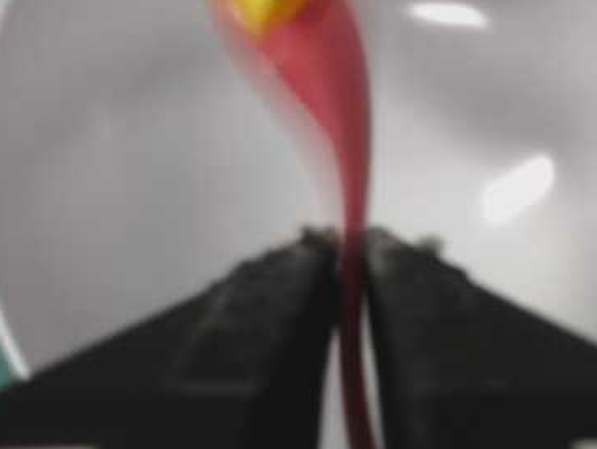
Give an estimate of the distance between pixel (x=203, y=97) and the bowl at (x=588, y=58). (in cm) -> about 9 cm
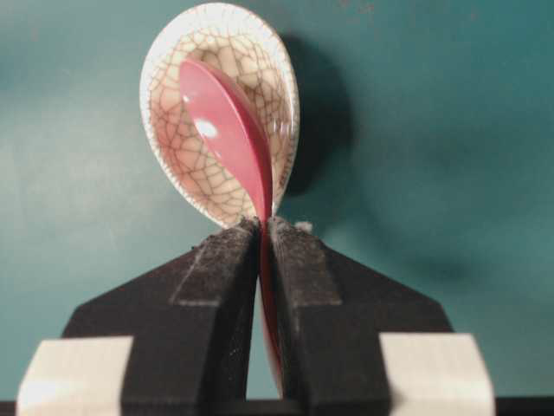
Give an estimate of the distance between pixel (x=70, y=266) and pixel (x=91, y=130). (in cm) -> about 6 cm
